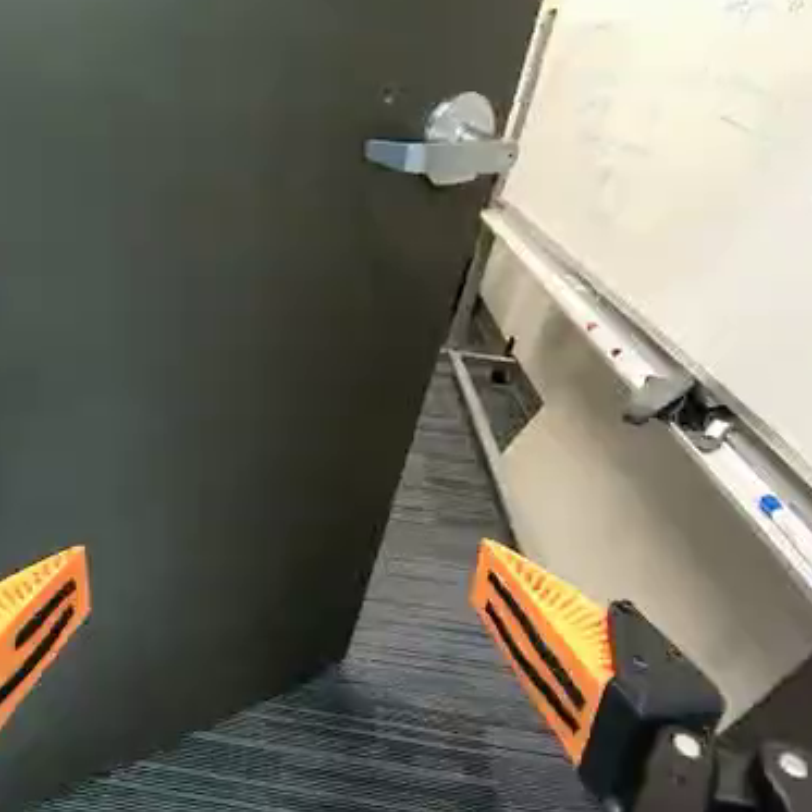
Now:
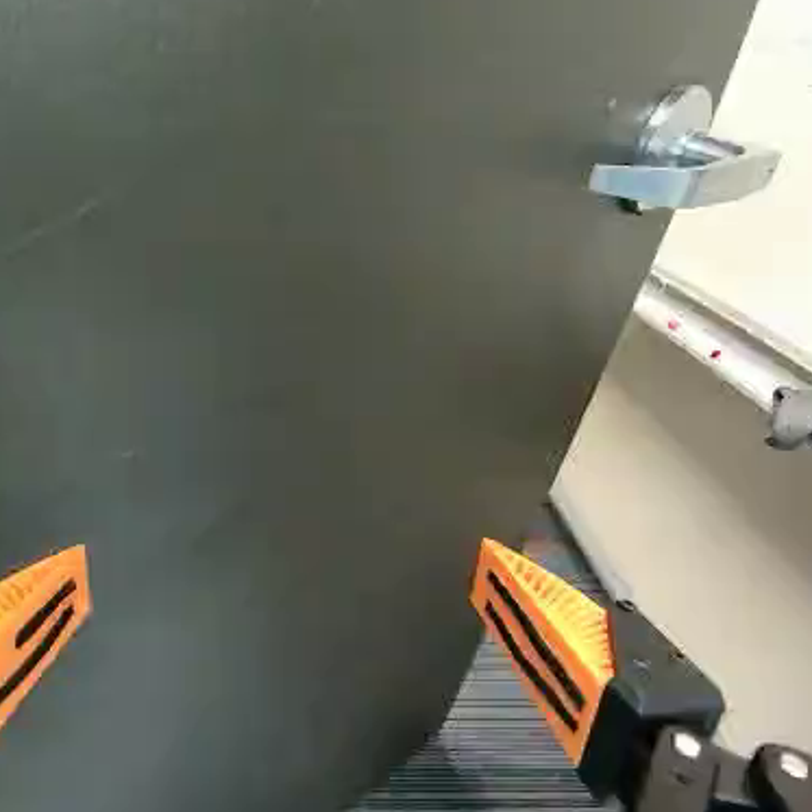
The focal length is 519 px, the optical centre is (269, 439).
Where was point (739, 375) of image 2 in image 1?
[626, 367]
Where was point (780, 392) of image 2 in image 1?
[648, 380]
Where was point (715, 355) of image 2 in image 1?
[615, 352]
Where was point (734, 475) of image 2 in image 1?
[641, 469]
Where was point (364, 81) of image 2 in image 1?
[181, 63]
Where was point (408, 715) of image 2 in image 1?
[306, 629]
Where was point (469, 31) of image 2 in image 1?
[259, 38]
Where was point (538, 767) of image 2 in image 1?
[429, 706]
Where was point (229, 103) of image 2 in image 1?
[86, 66]
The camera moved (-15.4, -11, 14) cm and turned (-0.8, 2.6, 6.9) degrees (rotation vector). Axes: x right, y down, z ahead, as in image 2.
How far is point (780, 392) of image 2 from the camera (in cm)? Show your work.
Same point in image 1: (648, 380)
Lens distortion: too large to triangulate
Depth by eye ~ 69.5 cm
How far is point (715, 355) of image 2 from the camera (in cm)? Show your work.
Same point in image 1: (615, 352)
Lens distortion: small
Corrected for the turn = (615, 352) rotated by (0.8, -2.6, -6.9) degrees = (570, 309)
Shift in x = 570 - 715 = -145 px
Pixels from centre = 570 - 269 = 301 px
Depth = (focal length * move right - pixels from centre * move ahead) / shift = (519 * (-15.4) - 301 * 14) / (-145) = (-7992.6 - 4214) / (-145) = -12206.6 / (-145) = 84.2 cm
